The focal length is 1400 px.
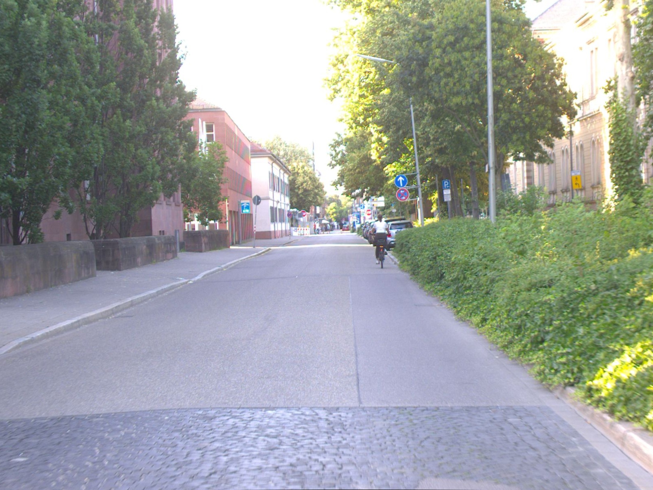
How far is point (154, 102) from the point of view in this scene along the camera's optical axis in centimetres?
5222

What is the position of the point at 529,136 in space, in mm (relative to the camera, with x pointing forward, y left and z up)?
(44236, -6448, 3422)

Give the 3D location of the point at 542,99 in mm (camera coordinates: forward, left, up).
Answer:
(43451, -6732, 4491)

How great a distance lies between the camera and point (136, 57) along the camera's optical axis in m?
49.1

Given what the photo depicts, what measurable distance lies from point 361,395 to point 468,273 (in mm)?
11075

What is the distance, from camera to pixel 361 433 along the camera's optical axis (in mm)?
10740

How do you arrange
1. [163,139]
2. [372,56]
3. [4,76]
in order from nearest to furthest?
1. [4,76]
2. [163,139]
3. [372,56]

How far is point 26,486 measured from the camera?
29.8 ft

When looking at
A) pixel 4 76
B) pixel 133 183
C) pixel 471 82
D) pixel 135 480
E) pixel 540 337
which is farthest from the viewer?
pixel 133 183

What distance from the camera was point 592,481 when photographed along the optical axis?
8.83 meters

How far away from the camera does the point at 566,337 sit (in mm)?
13294

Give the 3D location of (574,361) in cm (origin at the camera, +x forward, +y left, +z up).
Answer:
(1247, -222, -104)

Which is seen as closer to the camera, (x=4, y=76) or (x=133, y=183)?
(x=4, y=76)

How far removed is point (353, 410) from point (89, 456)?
9.11 feet

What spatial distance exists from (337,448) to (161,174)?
38756mm

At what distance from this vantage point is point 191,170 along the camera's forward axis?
53.6 m

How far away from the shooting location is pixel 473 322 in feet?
68.8

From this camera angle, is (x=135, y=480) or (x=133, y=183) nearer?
(x=135, y=480)

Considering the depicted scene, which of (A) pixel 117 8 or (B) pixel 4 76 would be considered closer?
(B) pixel 4 76

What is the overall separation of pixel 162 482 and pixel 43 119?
19789 millimetres

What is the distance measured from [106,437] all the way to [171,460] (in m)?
1.43

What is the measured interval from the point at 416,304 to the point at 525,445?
59.4 feet

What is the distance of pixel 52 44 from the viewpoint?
27296 mm
